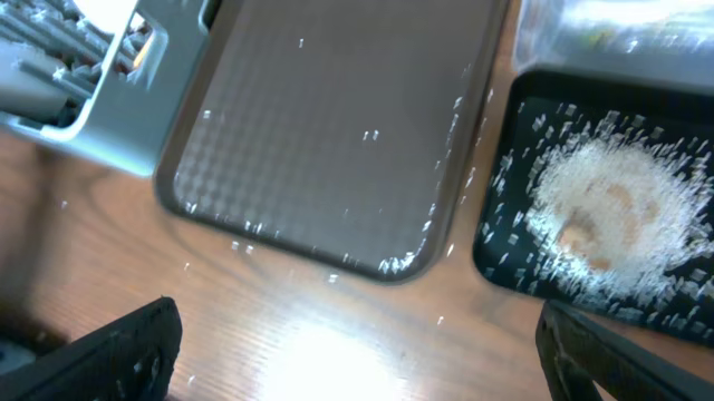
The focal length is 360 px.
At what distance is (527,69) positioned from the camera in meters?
0.331

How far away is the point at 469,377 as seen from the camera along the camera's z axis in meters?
0.293

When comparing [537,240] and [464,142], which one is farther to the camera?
[464,142]

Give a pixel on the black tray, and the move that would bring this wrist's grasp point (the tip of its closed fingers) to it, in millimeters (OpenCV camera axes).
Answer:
[503, 241], offset (128, 1, 213)

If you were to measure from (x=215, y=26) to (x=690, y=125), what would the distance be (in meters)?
0.464

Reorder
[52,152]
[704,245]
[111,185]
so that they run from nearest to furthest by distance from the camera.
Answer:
[704,245] → [111,185] → [52,152]

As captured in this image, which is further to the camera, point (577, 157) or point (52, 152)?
point (52, 152)

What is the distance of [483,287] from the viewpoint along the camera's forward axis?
30.4 centimetres

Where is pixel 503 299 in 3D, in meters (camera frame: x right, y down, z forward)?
(0.125, 0.083, 0.300)

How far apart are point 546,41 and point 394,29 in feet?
0.471

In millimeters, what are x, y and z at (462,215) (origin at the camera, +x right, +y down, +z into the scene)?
(96, 15, 320)

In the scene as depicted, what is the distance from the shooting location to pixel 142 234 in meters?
0.380

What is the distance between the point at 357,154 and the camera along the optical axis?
0.349 meters

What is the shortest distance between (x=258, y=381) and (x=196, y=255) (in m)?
0.135

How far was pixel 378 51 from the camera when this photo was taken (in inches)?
14.44

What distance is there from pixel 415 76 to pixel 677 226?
0.252 m

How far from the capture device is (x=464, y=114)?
0.336 m

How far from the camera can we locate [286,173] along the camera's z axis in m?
0.359
